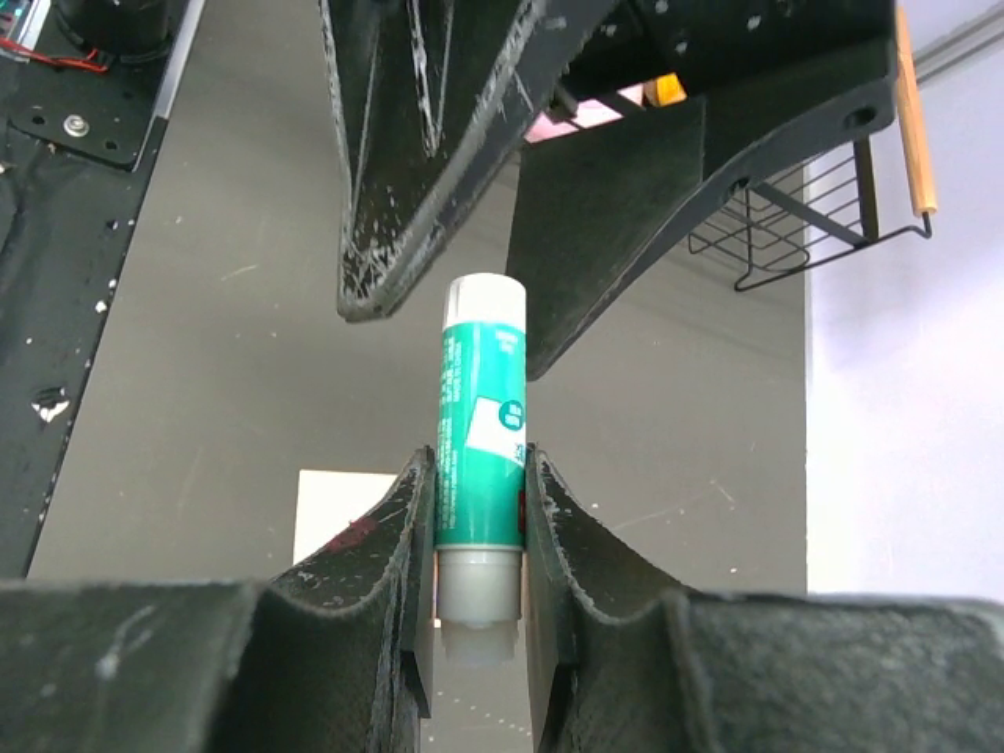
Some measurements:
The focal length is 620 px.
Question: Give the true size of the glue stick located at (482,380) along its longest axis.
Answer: approximately 8.1 cm

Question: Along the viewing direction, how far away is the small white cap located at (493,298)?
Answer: approximately 13.6 cm

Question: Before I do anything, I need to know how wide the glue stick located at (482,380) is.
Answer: approximately 1.8 cm

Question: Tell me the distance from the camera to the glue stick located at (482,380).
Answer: approximately 13.0 cm

